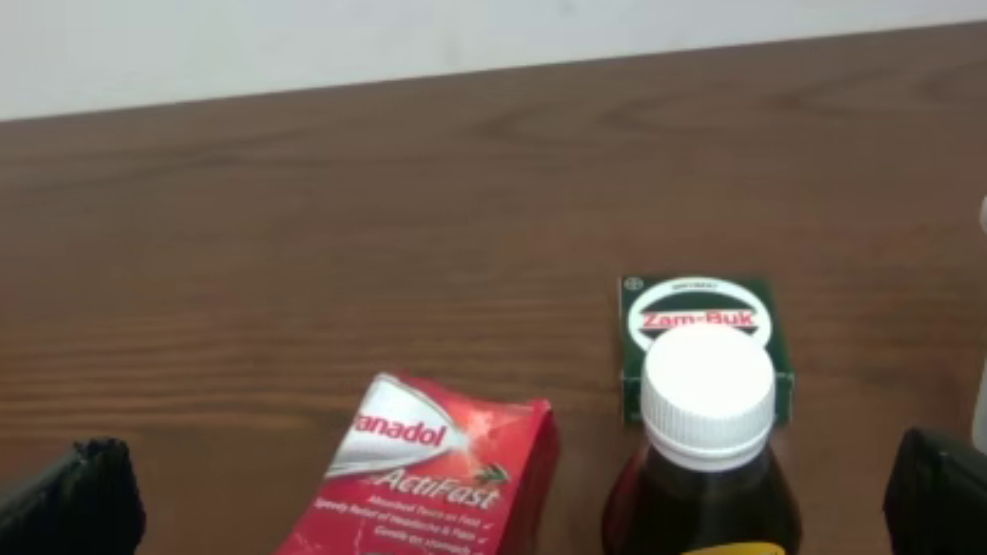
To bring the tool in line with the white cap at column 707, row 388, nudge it right.
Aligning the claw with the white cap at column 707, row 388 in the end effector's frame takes 4.9 centimeters to the right and 4.5 centimeters down.
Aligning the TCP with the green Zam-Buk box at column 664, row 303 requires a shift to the right.
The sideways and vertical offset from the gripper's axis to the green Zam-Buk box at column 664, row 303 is 7.1 centimeters to the right and 11.3 centimeters down.
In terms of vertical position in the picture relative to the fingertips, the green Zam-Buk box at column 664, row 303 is further up.
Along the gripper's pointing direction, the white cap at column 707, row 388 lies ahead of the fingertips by 7.0 centimeters.
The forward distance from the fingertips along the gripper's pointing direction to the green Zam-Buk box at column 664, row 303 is 20.4 centimeters.
